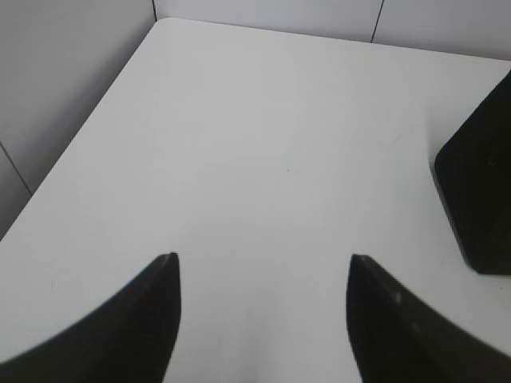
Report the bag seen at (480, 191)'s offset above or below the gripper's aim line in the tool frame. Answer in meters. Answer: down by 0.07m
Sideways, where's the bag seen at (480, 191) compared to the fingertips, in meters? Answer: right by 0.21m
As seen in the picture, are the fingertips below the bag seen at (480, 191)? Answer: yes
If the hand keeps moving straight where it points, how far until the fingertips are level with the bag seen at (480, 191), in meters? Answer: 0.24m
